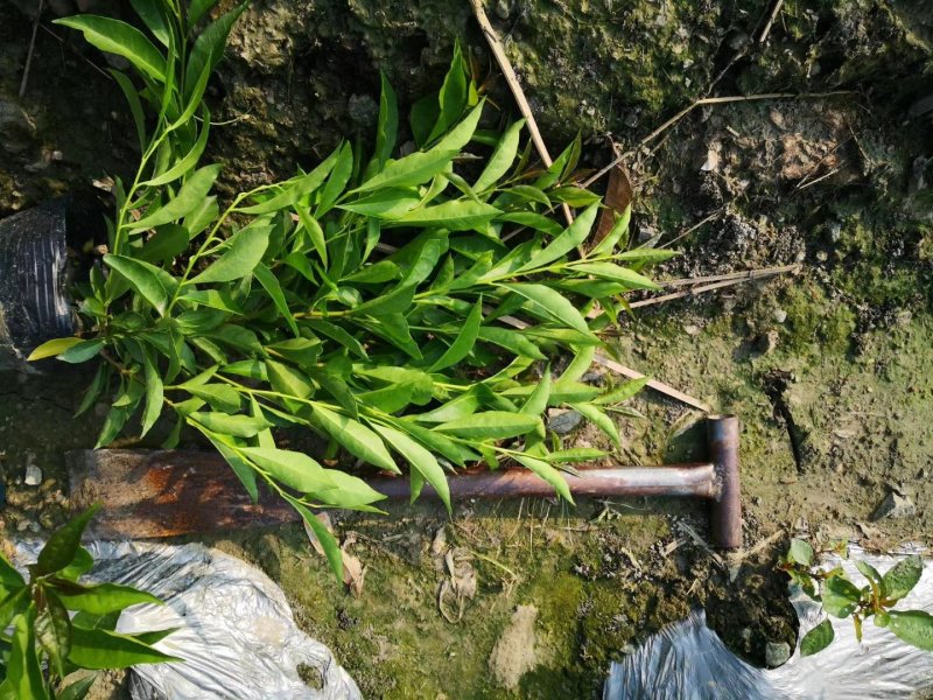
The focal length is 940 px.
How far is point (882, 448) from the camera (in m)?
0.889
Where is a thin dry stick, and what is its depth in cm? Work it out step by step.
Pixel: (698, 105)
Edge pixels: (582, 186), (851, 91)
Size in pixels = √((851 − 582)² + (186 − 91)²) = 285 px
Actual size ≈ 24.3 cm
Distance from the camera = focal length × actual size ÷ size in pixels = 940 × 24.3 ÷ 285 = 80.1 cm
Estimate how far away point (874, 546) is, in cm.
88.7
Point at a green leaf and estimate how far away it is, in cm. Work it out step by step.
Pixel: (450, 216)
Edge pixels: (390, 219), (499, 212)
Size in pixels = √((499 − 390)² + (219 − 212)²) = 109 px
Actual size ≈ 8.4 cm
Distance from the camera = focal length × actual size ÷ size in pixels = 940 × 8.4 ÷ 109 = 72.4 cm
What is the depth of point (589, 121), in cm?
78.6
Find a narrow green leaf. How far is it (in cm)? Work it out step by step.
Pixel: (120, 42)
Edge pixels: (54, 20), (165, 67)
Size in pixels = √((165 − 54)² + (67 − 20)²) = 121 px
Actual size ≈ 8.4 cm
Distance from the camera = focal length × actual size ÷ size in pixels = 940 × 8.4 ÷ 121 = 65.3 cm
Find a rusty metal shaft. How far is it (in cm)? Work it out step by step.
Pixel: (577, 483)
Edge pixels: (372, 485), (715, 478)
Size in pixels = √((715 − 372)² + (485 − 478)²) = 343 px
Actual size ≈ 30.9 cm
Distance from the camera = focal length × actual size ÷ size in pixels = 940 × 30.9 ÷ 343 = 84.7 cm
